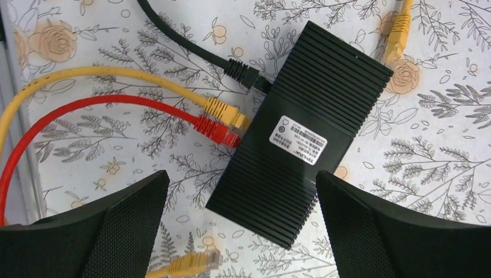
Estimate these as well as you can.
Q1. how far left or right do the fingers have to go to be in line with the black TP-Link switch at 331,80
A1. Right 2.3 in

Q2. Still short of the yellow plug at 399,32 after the jaws advance 1.5 in straight ahead? Yes or no?
A2. Yes

Q3. How far is the red plug at 208,127 beyond where the jaws currently end, along the gripper axis?
A3. 1.3 in

